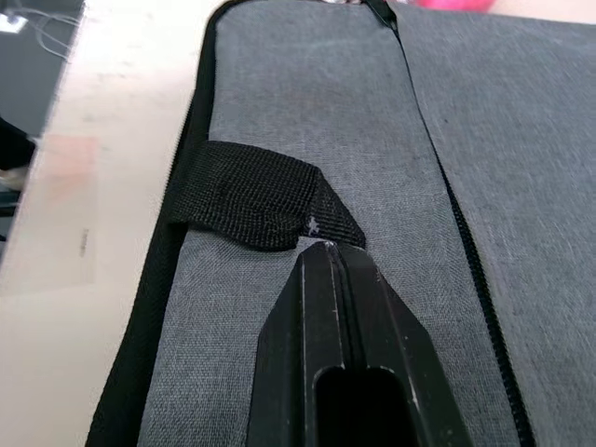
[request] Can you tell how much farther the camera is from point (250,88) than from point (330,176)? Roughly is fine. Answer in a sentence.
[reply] The offset in depth of point (250,88) relative to point (330,176) is 21 mm.
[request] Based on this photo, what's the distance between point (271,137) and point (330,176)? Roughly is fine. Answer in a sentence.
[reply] The actual distance between point (271,137) and point (330,176) is close to 25 mm.
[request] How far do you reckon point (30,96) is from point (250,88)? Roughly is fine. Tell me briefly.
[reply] Between point (30,96) and point (250,88), the distance is 151 mm.
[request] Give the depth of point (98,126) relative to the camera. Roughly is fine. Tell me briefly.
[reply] Looking through the camera, point (98,126) is about 165 mm away.
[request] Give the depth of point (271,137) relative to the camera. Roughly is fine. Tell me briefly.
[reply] In camera coordinates, point (271,137) has a depth of 120 mm.
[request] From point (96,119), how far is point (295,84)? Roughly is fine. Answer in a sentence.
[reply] Measured in 3D, the distance from point (96,119) to point (295,84) is 99 mm.
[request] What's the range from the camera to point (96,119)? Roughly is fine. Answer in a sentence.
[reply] From the look of it, point (96,119) is 167 mm from the camera.
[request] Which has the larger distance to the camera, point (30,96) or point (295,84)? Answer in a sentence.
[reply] In this photo, of point (30,96) and point (295,84), the more distant one is point (30,96).
